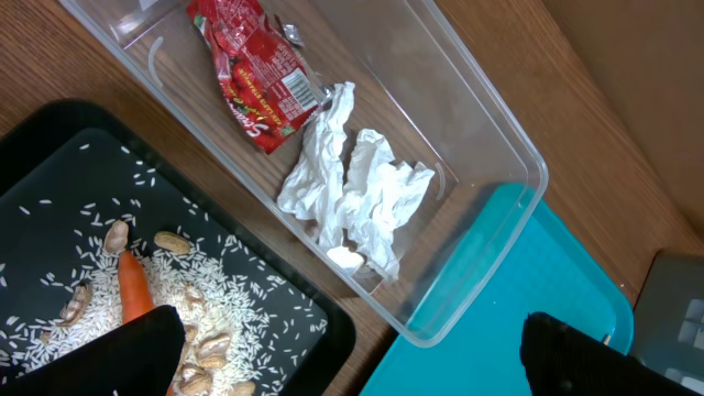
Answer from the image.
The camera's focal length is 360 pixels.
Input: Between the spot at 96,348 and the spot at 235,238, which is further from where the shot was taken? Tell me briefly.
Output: The spot at 235,238, I'd say.
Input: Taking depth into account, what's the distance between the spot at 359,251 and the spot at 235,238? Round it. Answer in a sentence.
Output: I get 0.11m.
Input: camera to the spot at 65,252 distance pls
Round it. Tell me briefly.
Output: Estimated at 0.25m.
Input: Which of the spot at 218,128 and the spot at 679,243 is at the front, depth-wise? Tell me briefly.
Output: The spot at 218,128, by the look of it.
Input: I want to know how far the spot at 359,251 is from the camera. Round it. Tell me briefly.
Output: About 0.32m from the camera.
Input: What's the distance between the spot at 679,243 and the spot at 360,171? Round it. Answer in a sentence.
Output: They're about 0.55m apart.
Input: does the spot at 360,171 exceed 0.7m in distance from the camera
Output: no
